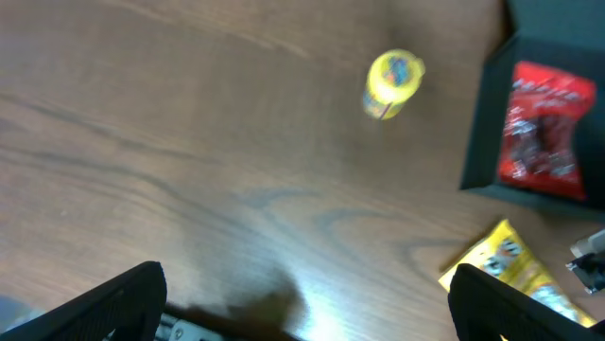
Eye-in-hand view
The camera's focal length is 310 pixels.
Imagine arms parked at each side of the frame. Which arm, left or right, would need to stretch less to reach the yellow crinkled foil snack packet @ (498, 255)?
right

Suppose a sheet of paper hides the photo's right half. Would most of the yellow crinkled foil snack packet @ (498, 255) be hidden?
yes

Does the part of the box @ (558, 38) lie within pixel columns 0 to width / 2?
no

If this photo were printed on thin paper and viewed from the printed side, on which side would the box @ (558, 38) be: left or right?
right

